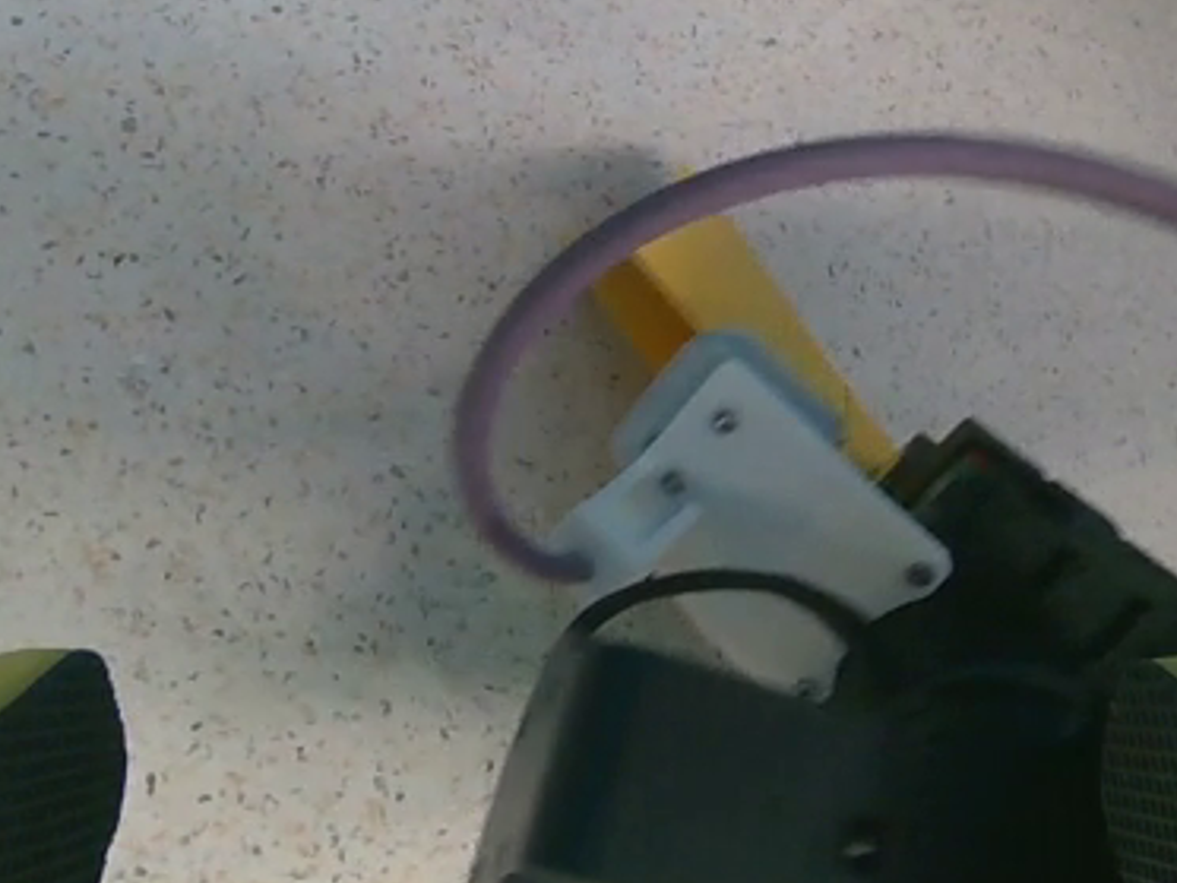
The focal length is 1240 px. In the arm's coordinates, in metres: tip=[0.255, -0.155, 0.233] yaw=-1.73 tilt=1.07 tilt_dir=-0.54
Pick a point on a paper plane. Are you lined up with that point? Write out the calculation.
Paper plane: pixel (707, 292)
Spot straight below the gripper: (33, 824)
Error right in the picture ≈ 0.151 m
Error up in the picture ≈ 0.149 m
Picture right, in the arm's axes = (cos(yaw), sin(yaw)) = (cos(-1.73), sin(-1.73)) = (-0.159, -0.987)
Picture up, in the arm's axes = (-sin(yaw), cos(yaw)) = (0.987, -0.159)
Move = error right * picture right + error up * picture up = 0.151 * (-0.159, -0.987) + 0.149 * (0.987, -0.159) = (0.123, -0.173) m
New position = tip + move = (0.255, -0.155) + (0.123, -0.173) = (0.378, -0.328) m
Distance to move = sqrt(0.123^2 + (-0.173)^2) = 0.212 m
Lined up (within 0.02 m)? 0.212 >= 0.02, so no
